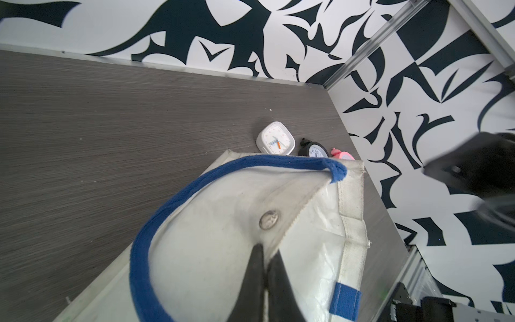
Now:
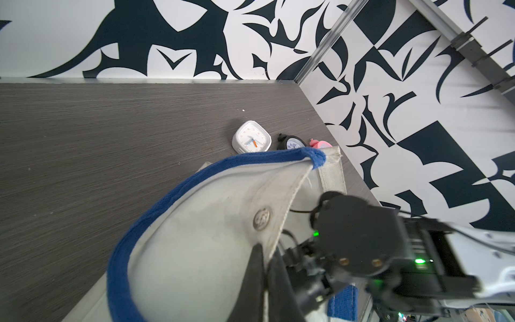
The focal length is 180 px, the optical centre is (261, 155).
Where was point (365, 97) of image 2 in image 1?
[397, 113]
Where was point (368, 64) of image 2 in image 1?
[405, 80]
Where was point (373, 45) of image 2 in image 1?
[414, 61]
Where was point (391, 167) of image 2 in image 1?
[414, 190]
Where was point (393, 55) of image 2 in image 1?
[435, 74]
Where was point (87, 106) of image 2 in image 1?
[132, 87]
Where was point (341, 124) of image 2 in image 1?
[366, 137]
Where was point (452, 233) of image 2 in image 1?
moved
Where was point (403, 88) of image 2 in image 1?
[440, 111]
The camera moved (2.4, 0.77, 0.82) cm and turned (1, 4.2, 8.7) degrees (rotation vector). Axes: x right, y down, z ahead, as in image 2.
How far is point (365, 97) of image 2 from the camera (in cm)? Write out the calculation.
In image 1: (397, 113)
Lens distortion: small
Corrected for the turn = (397, 113) rotated by (-1, -4.2, -8.7) degrees = (370, 100)
Parallax in x = 370 - 365 = 5 px, too small to triangulate
Depth ~ 71.6 cm
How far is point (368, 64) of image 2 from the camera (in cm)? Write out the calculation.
In image 1: (405, 80)
Lens distortion: small, but non-square pixels can throw off triangulation
Depth ~ 68.4 cm
